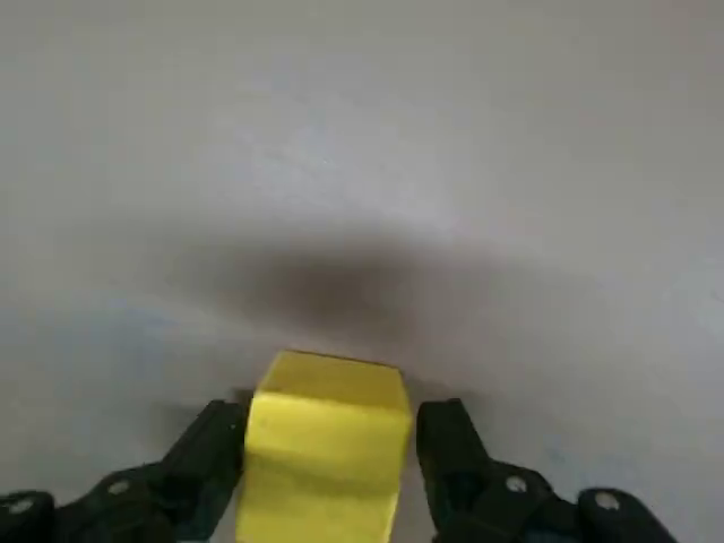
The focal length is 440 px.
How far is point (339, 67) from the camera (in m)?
0.166
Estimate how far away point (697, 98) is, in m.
0.172
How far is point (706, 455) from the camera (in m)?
0.187
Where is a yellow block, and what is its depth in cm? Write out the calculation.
Location: (330, 419)
Endpoints: (244, 444), (403, 464)
Apparent size = √((403 - 244)² + (464 - 444)²) = 160 px
Physical size ≈ 4.8 cm
Distance from the camera = focal length · physical size / apparent size = 440 · 4.8 / 160 = 13.2 cm
